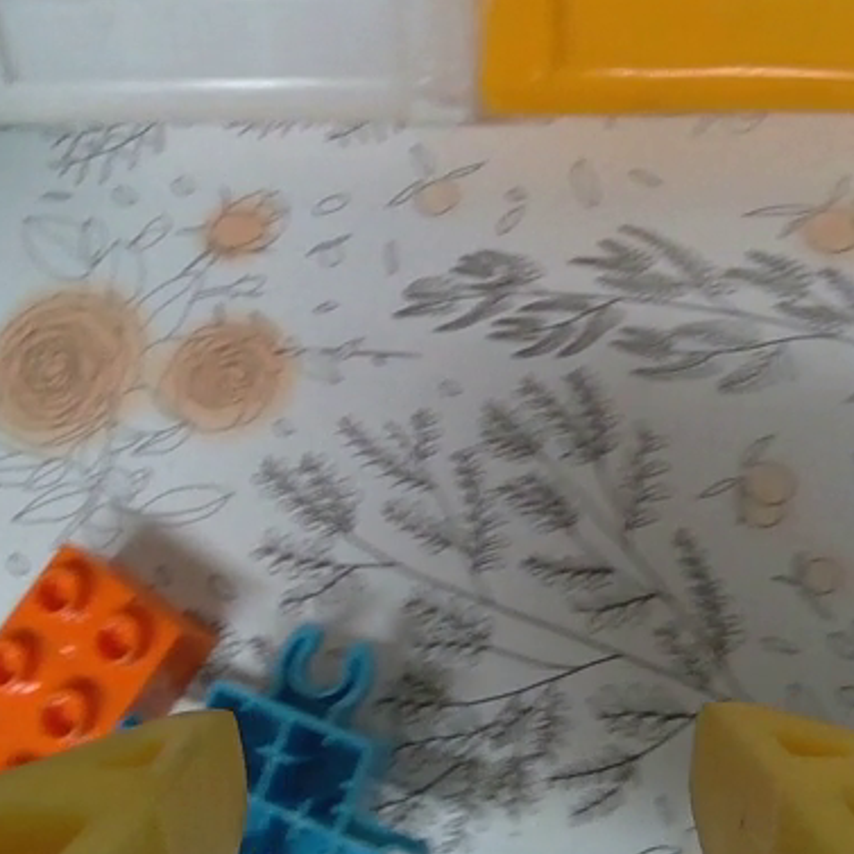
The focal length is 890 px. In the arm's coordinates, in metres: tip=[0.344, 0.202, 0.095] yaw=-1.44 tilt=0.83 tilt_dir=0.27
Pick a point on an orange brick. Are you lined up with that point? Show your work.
Orange brick: pixel (91, 648)
Where the gripper would land if it went straight down: (527, 756)
Offset right in the image ≈ -0.079 m
Offset up in the image ≈ 0.019 m
Image right, in the arm's axes = (cos(yaw), sin(yaw)) = (cos(-1.44), sin(-1.44)) = (0.130, -0.991)
Image up, in the arm's axes = (-sin(yaw), cos(yaw)) = (0.991, 0.130)
Move = offset right × image right + offset up × image up = -0.079 × (0.130, -0.991) + 0.019 × (0.991, 0.130) = (0.009, 0.081) m
Target = tip + move = (0.344, 0.202) + (0.009, 0.081) = (0.353, 0.283) m
Distance to move = √(0.009² + 0.081²) = 0.081 m
Lined up (within 0.02 m)? 0.081 ≥ 0.02, so no
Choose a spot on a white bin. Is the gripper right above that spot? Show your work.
White bin: pixel (66, 14)
Where the gripper would land if it went straight down: (527, 756)
Offset right in the image ≈ -0.088 m
Offset up in the image ≈ 0.148 m
Image right, in the arm's axes = (cos(yaw), sin(yaw)) = (cos(-1.44), sin(-1.44)) = (0.130, -0.991)
Image up, in the arm's axes = (-sin(yaw), cos(yaw)) = (0.991, 0.130)
Move = offset right × image right + offset up × image up = -0.088 × (0.130, -0.991) + 0.148 × (0.991, 0.130) = (0.135, 0.106) m
Target = tip + move = (0.344, 0.202) + (0.135, 0.106) = (0.479, 0.308) m
Distance to move = √(0.135² + 0.106²) = 0.172 m
Lined up (within 0.02 m)? 0.172 ≥ 0.02, so no
